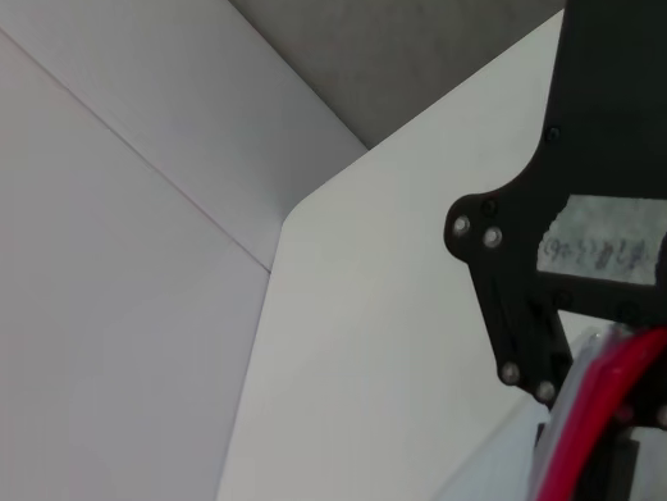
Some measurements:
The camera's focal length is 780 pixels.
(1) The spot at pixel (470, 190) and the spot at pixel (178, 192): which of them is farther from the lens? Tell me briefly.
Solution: It's the spot at pixel (178, 192).
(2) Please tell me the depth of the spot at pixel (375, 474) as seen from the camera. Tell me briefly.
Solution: 39.6 centimetres or so.
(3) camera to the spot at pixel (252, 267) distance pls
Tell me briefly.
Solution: About 66.8 centimetres from the camera.
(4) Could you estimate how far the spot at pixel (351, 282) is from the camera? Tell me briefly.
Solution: Estimated at 55.9 centimetres.
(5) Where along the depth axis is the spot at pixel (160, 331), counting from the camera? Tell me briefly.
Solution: Roughly 54.5 centimetres.
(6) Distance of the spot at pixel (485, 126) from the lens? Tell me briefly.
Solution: Roughly 56.8 centimetres from the viewpoint.
